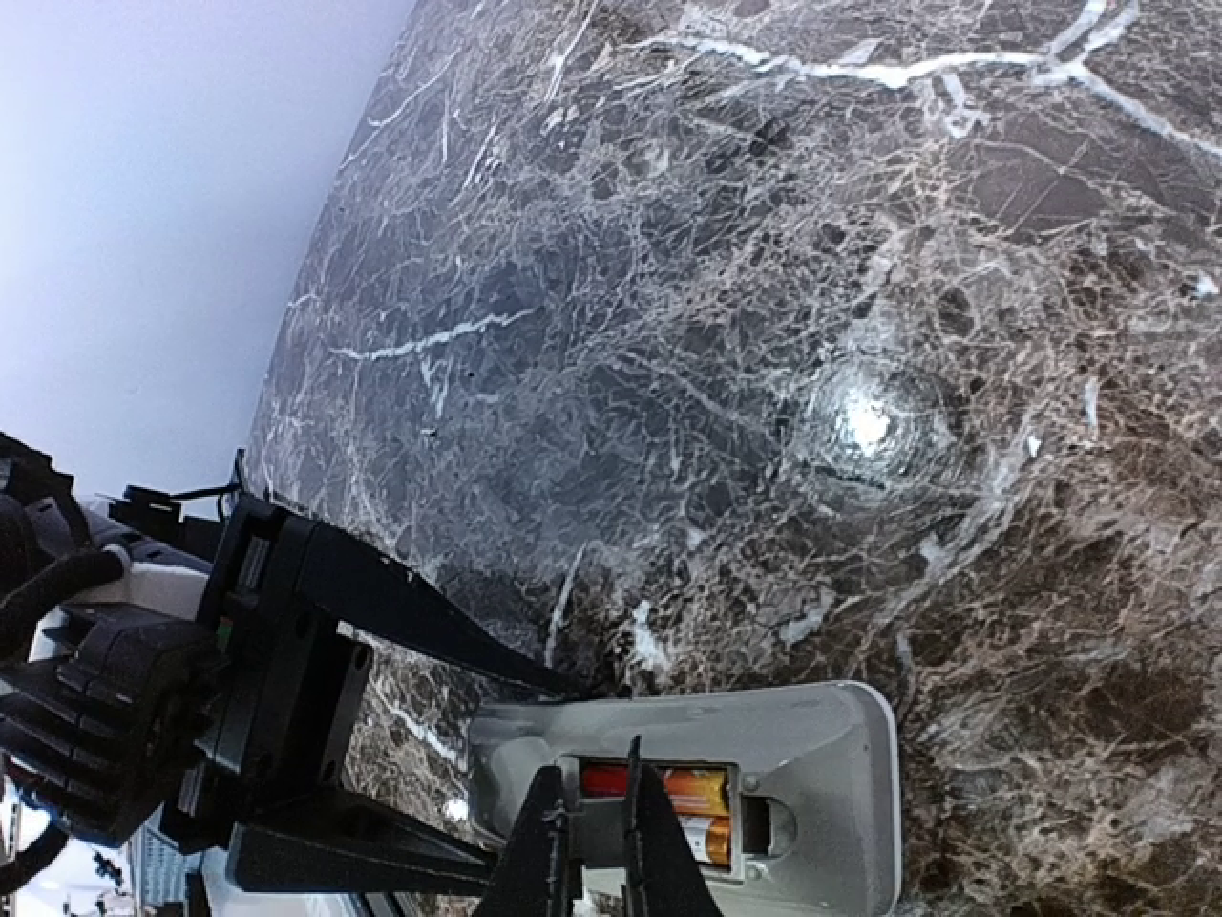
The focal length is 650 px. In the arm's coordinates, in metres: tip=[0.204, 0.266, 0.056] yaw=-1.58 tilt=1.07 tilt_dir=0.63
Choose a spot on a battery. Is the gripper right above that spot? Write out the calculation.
Battery: at (694, 788)
Where the gripper would land: (714, 770)
Offset right in the image ≈ -0.005 m
Offset up in the image ≈ -0.003 m
Image right, in the arm's axes = (cos(yaw), sin(yaw)) = (cos(-1.58), sin(-1.58)) = (-0.009, -1.000)
Image up, in the arm's axes = (-sin(yaw), cos(yaw)) = (1.000, -0.009)
Move = offset right × image right + offset up × image up = -0.005 × (-0.009, -1.000) + (-0.003) × (1.000, -0.009) = (-0.003, 0.005) m
New position = tip + move = (0.204, 0.266) + (-0.003, 0.005) = (0.201, 0.271) m
Length of the move = √((-0.003)² + 0.005²) = 0.006 m
Lined up (within 0.02 m)? 0.006 < 0.02, so yes
